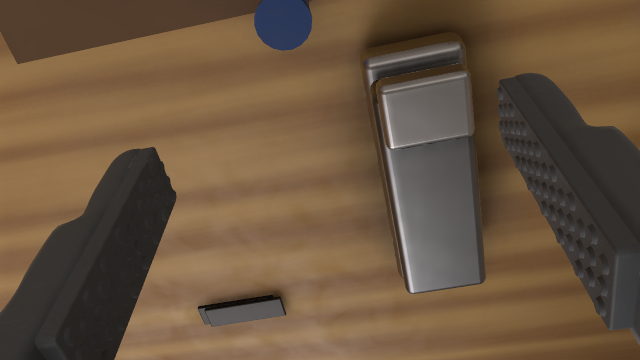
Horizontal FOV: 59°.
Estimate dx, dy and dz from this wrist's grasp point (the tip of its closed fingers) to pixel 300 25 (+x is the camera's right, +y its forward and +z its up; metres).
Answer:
(-0.010, 0.118, 0.060)

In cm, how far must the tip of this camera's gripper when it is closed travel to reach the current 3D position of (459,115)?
15.0

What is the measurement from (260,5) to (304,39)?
0.080 ft

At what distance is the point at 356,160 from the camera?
0.352 metres

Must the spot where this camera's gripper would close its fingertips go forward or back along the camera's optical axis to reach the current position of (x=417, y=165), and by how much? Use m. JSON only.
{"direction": "forward", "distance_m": 0.165}

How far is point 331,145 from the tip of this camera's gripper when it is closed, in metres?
0.212

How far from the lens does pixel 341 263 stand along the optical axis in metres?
0.397

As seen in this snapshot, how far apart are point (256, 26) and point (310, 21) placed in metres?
0.024

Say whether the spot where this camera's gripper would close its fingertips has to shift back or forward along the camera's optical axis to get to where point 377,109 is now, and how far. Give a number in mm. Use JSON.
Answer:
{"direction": "forward", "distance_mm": 149}

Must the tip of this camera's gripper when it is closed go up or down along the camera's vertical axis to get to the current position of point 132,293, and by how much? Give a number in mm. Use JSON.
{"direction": "down", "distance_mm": 31}

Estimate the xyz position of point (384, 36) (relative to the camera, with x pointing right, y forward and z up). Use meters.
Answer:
(0.035, 0.309, 0.079)

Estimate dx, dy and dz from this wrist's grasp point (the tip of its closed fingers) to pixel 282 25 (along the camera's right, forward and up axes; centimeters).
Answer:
(-1.9, 11.8, 6.0)

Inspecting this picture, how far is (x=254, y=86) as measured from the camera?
1.068ft

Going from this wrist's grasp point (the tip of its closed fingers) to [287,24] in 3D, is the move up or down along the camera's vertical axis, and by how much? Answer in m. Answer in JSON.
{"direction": "up", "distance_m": 0.060}

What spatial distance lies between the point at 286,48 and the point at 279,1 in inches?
0.84

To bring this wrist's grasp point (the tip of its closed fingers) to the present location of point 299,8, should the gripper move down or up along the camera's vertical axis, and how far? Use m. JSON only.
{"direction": "up", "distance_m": 0.066}

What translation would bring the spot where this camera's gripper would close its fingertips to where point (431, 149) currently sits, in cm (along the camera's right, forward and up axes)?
(5.7, 16.0, 0.7)

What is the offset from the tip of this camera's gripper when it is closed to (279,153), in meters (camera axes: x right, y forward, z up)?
(-0.027, 0.215, 0.007)

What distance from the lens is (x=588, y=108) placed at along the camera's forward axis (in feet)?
1.089

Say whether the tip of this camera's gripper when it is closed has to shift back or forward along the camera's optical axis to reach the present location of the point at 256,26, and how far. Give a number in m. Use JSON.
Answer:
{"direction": "forward", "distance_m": 0.118}
